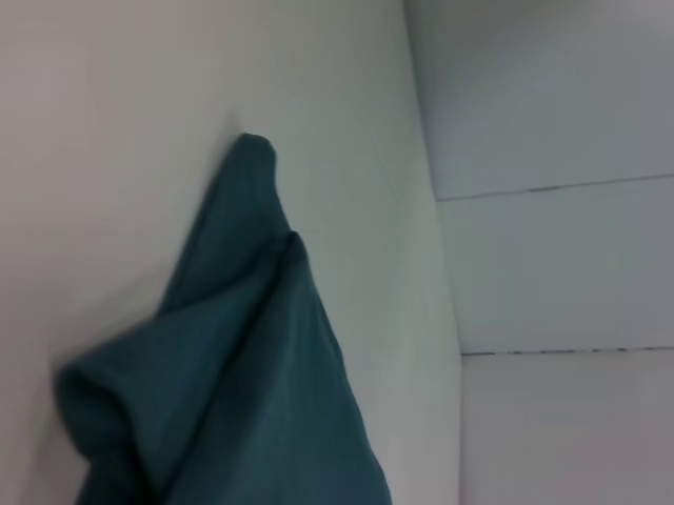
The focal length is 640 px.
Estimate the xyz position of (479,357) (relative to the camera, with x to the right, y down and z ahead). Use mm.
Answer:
(296, 199, 1273)

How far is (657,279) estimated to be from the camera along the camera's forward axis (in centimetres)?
109.4

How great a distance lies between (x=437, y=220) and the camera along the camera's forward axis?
1.06 m

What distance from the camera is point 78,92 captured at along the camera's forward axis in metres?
0.20

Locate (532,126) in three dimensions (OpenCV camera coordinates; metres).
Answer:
(0.295, -0.190, 0.940)

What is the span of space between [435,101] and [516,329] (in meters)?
0.50

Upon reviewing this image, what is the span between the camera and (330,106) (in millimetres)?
484

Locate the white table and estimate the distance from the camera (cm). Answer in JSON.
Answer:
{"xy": [126, 126], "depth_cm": 22.1}

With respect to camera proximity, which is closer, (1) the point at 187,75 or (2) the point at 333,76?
(1) the point at 187,75

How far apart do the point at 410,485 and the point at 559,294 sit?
605 mm

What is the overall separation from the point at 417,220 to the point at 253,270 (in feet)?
1.91

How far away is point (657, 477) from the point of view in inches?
40.54

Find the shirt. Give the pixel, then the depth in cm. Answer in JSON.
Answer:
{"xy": [243, 399], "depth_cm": 23.4}

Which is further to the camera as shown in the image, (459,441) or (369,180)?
(459,441)

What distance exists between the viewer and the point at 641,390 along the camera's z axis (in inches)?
45.30

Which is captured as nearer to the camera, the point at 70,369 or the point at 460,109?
the point at 70,369

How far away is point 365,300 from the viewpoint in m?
0.54

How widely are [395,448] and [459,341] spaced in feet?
2.23

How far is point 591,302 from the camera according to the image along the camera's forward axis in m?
1.15
